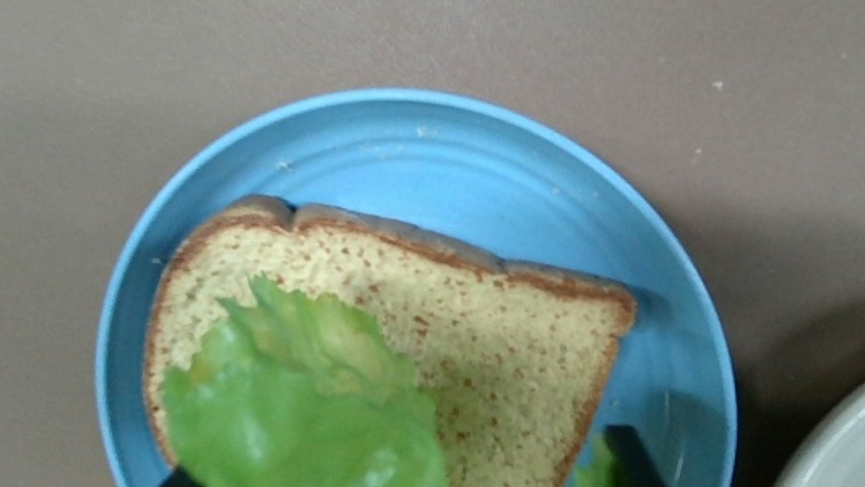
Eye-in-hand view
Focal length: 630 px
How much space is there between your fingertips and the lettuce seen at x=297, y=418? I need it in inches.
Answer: I estimate 2 in.
